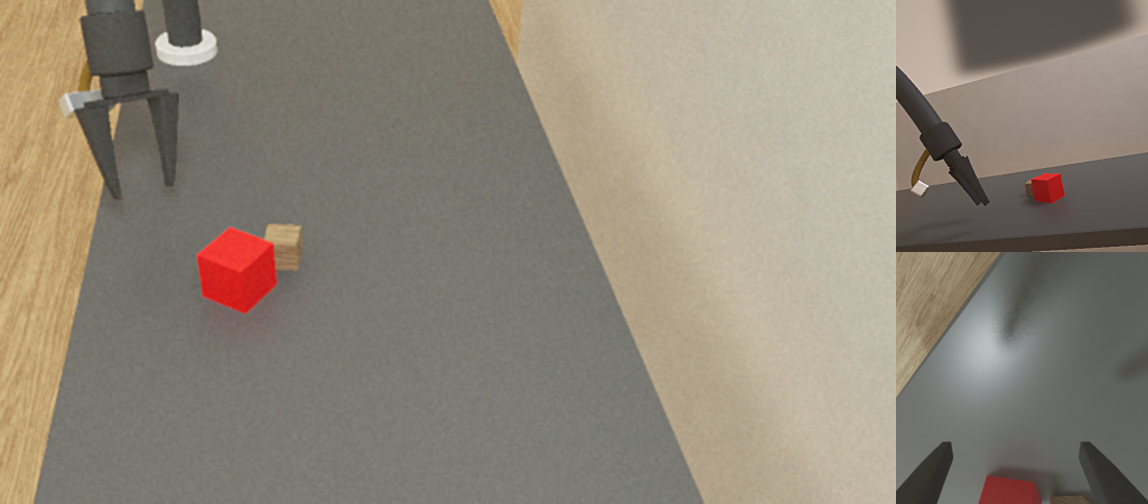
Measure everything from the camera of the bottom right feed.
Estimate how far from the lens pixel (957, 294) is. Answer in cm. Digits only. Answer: 97.4
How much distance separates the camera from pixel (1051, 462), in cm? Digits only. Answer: 20.2
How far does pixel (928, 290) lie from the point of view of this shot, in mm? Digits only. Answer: 987
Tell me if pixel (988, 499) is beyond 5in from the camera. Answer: Yes.
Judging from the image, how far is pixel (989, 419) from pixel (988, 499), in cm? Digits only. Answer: 11.6
